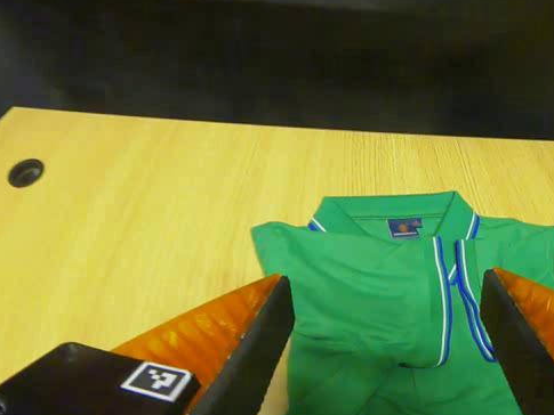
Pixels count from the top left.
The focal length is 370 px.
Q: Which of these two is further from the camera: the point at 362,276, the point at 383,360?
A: the point at 362,276
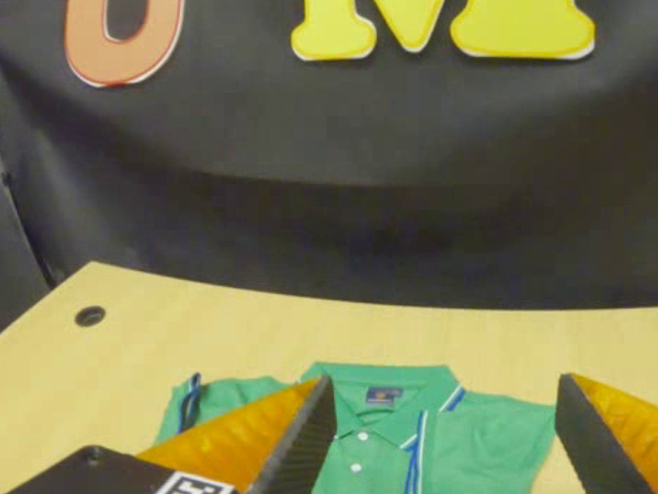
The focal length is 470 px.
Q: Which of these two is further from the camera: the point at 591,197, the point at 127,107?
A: the point at 127,107
